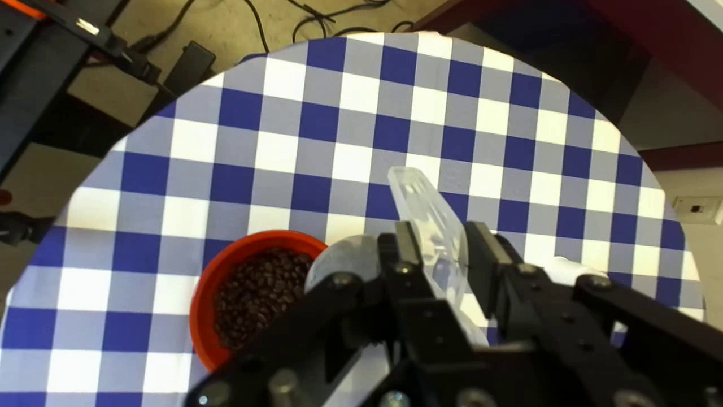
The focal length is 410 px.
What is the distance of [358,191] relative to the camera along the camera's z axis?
0.481 m

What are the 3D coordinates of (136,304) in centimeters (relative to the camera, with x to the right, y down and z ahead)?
(-23.2, 10.5, 43.1)

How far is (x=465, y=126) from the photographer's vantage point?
509 mm

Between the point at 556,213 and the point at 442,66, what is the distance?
0.244 meters

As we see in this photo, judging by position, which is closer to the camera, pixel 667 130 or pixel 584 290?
pixel 584 290

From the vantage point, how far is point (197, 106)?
1.446 feet

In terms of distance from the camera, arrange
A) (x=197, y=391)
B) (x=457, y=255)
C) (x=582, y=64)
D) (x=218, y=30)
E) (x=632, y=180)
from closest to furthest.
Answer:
1. (x=197, y=391)
2. (x=457, y=255)
3. (x=632, y=180)
4. (x=218, y=30)
5. (x=582, y=64)

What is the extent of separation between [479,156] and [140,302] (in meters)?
0.419

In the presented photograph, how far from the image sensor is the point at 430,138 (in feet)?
1.639

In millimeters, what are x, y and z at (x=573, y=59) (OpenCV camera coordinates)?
(703, -477, 1366)

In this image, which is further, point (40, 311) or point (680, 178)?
point (680, 178)

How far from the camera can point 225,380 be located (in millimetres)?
86

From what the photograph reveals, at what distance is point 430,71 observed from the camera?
496 mm

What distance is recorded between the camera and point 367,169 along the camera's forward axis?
0.483 meters

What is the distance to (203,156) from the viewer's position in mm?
444

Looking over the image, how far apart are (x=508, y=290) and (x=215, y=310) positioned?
0.374 meters

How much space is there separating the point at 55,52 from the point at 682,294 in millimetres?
827
